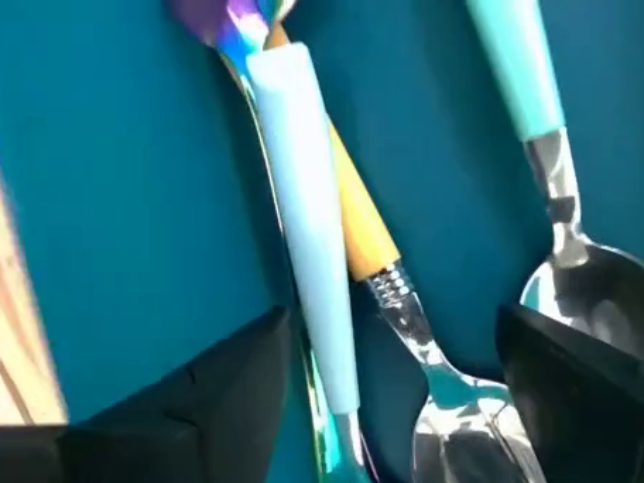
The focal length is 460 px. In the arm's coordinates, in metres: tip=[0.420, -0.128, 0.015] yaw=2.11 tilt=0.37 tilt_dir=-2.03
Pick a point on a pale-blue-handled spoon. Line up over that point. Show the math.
Pale-blue-handled spoon: at (305, 269)
Going straight down, the gripper lands at: (411, 322)
Error right in the image ≈ -0.024 m
Error up in the image ≈ 0.014 m
Image right, in the arm's axes = (cos(yaw), sin(yaw)) = (cos(2.11), sin(2.11)) = (-0.513, 0.858)
Image up, in the arm's axes = (-sin(yaw), cos(yaw)) = (-0.858, -0.513)
Move = error right × image right + error up × image up = -0.024 × (-0.513, 0.858) + 0.014 × (-0.858, -0.513) = (0.000, -0.028) m
New position = tip + move = (0.420, -0.128) + (0.000, -0.028) = (0.420, -0.156) m
Distance to move = √(0.000² + (-0.028)²) = 0.028 m
Already lined up (within 0.02 m)? 0.028 ≥ 0.02, so no
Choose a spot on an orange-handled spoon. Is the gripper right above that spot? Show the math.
Orange-handled spoon: at (367, 247)
Going straight down, the gripper lands at: (411, 322)
Error right in the image ≈ -0.011 m
Error up in the image ≈ 0.019 m
Image right, in the arm's axes = (cos(yaw), sin(yaw)) = (cos(2.11), sin(2.11)) = (-0.513, 0.858)
Image up, in the arm's axes = (-sin(yaw), cos(yaw)) = (-0.858, -0.513)
Move = error right × image right + error up × image up = -0.011 × (-0.513, 0.858) + 0.019 × (-0.858, -0.513) = (-0.011, -0.019) m
New position = tip + move = (0.420, -0.128) + (-0.011, -0.019) = (0.409, -0.147) m
Distance to move = √((-0.011)² + (-0.019)²) = 0.022 m
Lined up (within 0.02 m)? 0.022 ≥ 0.02, so no
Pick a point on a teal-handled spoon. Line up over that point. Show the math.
Teal-handled spoon: at (551, 156)
Going straight down, the gripper lands at: (411, 322)
Error right in the image ≈ 0.032 m
Error up in the image ≈ 0.040 m
Image right, in the arm's axes = (cos(yaw), sin(yaw)) = (cos(2.11), sin(2.11)) = (-0.513, 0.858)
Image up, in the arm's axes = (-sin(yaw), cos(yaw)) = (-0.858, -0.513)
Move = error right × image right + error up × image up = 0.032 × (-0.513, 0.858) + 0.040 × (-0.858, -0.513) = (-0.051, 0.007) m
New position = tip + move = (0.420, -0.128) + (-0.051, 0.007) = (0.369, -0.121) m
Distance to move = √((-0.051)² + 0.007²) = 0.051 m
Already lined up (within 0.02 m)? 0.051 ≥ 0.02, so no
